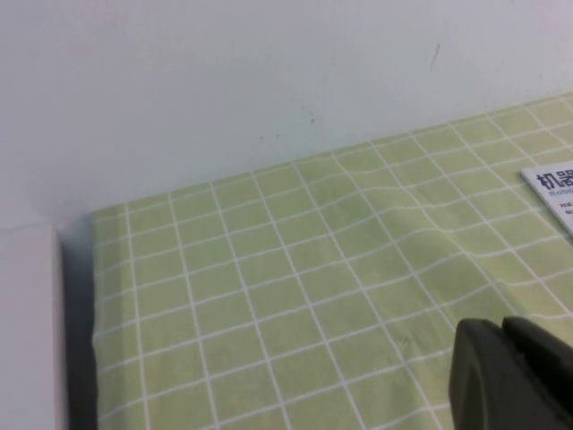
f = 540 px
How far is point x=402, y=242 from where the picture was taken (inches)? -> 21 inches
How far is point x=319, y=219 from where the picture was taken (inches)? -> 23 inches
How far is point x=359, y=176 from where the picture was taken (inches)? -> 25 inches
How far is point x=320, y=115 from where the picture was taken (inches)? -> 26 inches
How far is point x=248, y=332 from where the picture was taken (inches)? -> 19 inches
How far is point x=473, y=163 from where the picture was taken (inches)? -> 25 inches
Please report the distance between the lens and point x=206, y=277. (in inches) -> 21 inches
